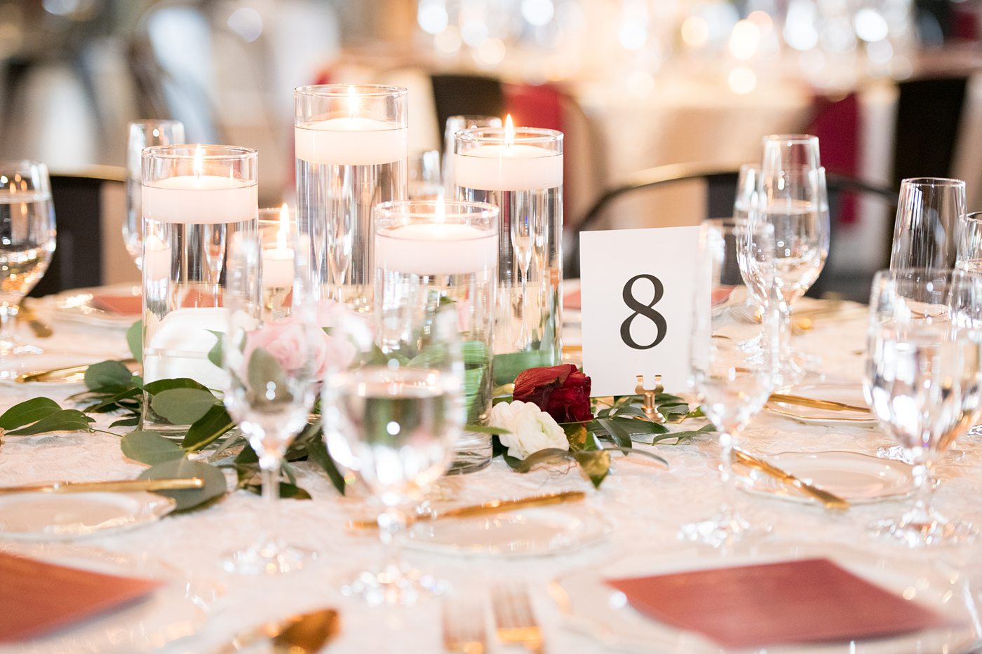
Prompt: Work out how far the short glass cylinder vase seen at column 189, row 259 is from the wine glass seen at column 269, row 384. Answer in cm. Leave out the unit.
Response: 28.8

Prompt: depth check: the maroon napkin seen at column 775, row 603 beyond the short glass cylinder vase seen at column 189, row 259? True or false?
Response: False

Prompt: Let me know whether the gold knife seen at column 485, row 509 is farther from the camera than 200 centimetres. True or false?
Response: False

Prompt: depth of the white plate seen at column 512, row 533
Answer in cm. Leave out the unit.
Response: 121.1

Prompt: The surface at column 969, row 345 or the surface at column 490, row 140, which one's closer?
Response: surface at column 969, row 345

Prompt: Calculate the distance from the gold knife seen at column 485, row 509 to the maroon napkin seen at column 775, row 603. Answer in cm. Leave out the unit.
Response: 22.1

Prompt: Let me know the depth of the wine glass seen at column 269, row 384. Answer in cm. Leave out the unit.
Response: 117.0

Prompt: How much distance separates the camera from the surface at column 397, row 399? Answer in cm. Leave out the unit.
Response: 109.8

